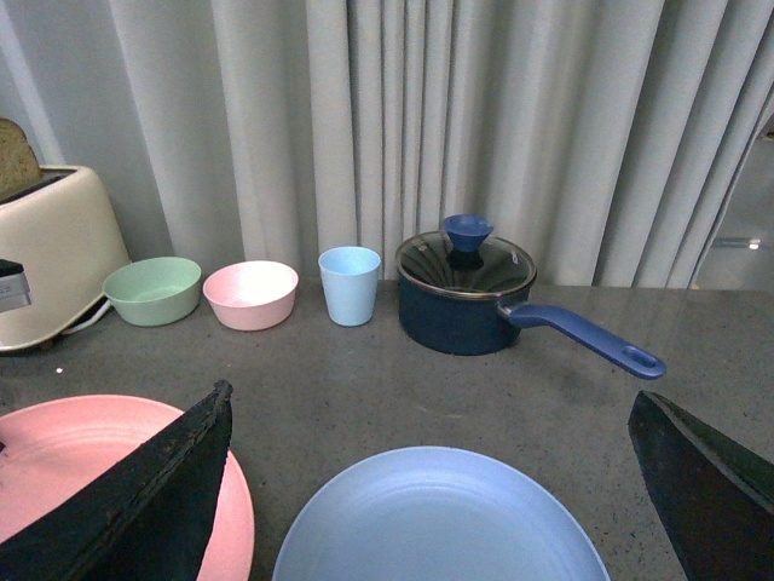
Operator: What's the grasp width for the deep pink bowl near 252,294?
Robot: 11 cm.
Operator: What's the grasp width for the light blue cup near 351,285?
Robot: 7 cm.
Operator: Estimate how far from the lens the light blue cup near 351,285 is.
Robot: 57 cm.
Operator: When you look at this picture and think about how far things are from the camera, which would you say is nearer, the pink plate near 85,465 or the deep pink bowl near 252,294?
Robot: The pink plate.
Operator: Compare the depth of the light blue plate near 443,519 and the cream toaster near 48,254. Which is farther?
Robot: The cream toaster.
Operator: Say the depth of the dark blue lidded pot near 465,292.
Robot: 51 cm.
